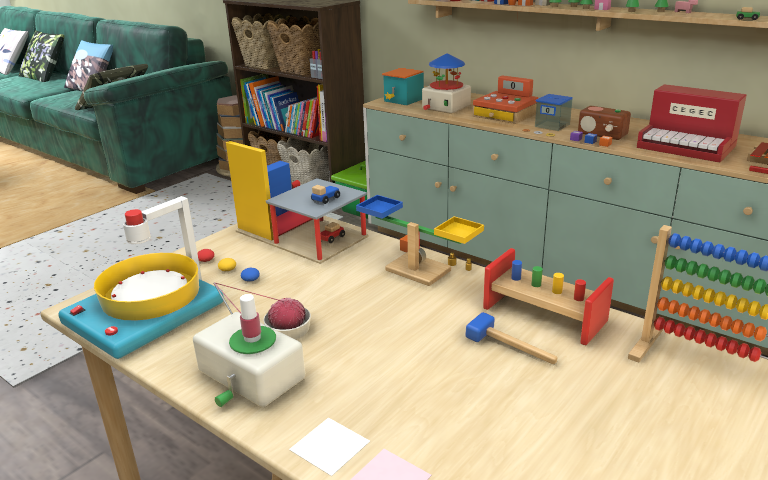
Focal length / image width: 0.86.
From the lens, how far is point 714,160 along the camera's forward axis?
238.6 centimetres

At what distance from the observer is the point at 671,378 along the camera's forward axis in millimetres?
1289

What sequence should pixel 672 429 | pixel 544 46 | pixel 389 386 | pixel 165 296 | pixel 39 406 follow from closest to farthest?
pixel 672 429, pixel 389 386, pixel 165 296, pixel 39 406, pixel 544 46

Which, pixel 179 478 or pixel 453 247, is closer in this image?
pixel 179 478

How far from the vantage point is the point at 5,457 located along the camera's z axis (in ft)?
7.073

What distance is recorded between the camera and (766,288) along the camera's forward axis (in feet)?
3.888

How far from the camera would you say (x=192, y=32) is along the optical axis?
15.119 feet

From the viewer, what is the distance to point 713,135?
2.461 m

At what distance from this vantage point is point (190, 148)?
4340 mm

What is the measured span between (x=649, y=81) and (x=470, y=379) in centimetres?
200.9

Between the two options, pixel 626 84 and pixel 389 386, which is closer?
pixel 389 386

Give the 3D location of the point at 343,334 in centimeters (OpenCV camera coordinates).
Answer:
(-8.8, 20.6, 145.7)

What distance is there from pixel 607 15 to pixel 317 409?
2133mm

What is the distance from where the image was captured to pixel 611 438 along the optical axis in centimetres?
115.0

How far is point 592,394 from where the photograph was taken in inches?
49.38

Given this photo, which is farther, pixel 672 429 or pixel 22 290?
pixel 22 290

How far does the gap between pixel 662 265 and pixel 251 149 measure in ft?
3.449

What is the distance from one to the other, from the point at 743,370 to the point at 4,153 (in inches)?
202.49

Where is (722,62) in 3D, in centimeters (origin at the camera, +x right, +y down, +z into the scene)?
(132.3, -69.4, 260.7)

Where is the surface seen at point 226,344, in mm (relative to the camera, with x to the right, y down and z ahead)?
(-303, 201, 1282)

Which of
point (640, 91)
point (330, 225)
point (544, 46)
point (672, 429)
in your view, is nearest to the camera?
point (672, 429)

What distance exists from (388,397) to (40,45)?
16.026 ft

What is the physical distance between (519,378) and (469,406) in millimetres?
132
